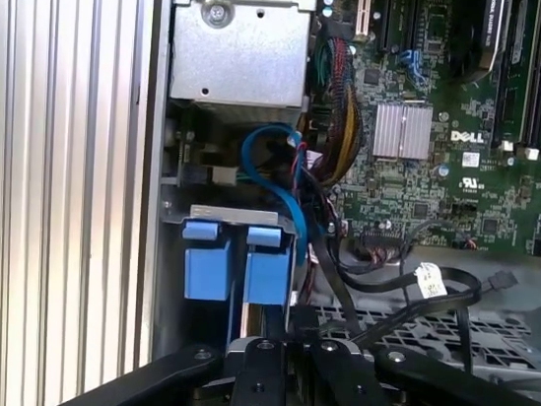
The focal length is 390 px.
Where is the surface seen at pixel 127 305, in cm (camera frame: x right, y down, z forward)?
(-13.6, 9.8, 36.5)

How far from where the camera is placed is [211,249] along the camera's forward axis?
7.72 inches

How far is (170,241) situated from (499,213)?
0.874 ft

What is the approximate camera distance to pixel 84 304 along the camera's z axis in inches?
14.45

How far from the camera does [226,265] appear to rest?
0.645 feet

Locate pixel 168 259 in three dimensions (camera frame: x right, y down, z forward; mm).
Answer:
(-58, 32, 218)

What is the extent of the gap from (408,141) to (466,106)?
5.6cm

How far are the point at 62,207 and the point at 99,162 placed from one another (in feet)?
0.184

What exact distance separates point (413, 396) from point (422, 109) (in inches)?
10.14

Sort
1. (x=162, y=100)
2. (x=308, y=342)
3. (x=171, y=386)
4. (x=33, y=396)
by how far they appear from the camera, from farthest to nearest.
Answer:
1. (x=33, y=396)
2. (x=162, y=100)
3. (x=308, y=342)
4. (x=171, y=386)

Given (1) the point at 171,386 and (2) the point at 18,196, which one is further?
(2) the point at 18,196

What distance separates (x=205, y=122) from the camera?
0.221 m

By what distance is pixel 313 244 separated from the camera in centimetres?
23.4

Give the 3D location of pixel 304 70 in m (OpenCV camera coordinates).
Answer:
(0.015, -0.061, 0.178)

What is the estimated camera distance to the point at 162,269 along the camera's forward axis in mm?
211

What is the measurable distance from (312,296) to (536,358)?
0.166 meters

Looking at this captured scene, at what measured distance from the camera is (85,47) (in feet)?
1.133

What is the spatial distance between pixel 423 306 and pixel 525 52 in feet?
0.715

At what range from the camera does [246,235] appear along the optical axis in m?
0.207

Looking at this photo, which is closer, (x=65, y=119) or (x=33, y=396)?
(x=65, y=119)

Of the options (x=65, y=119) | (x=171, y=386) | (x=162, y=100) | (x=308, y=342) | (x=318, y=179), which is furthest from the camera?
(x=65, y=119)

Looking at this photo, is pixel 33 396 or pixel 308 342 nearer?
pixel 308 342

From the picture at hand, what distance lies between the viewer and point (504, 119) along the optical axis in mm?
305
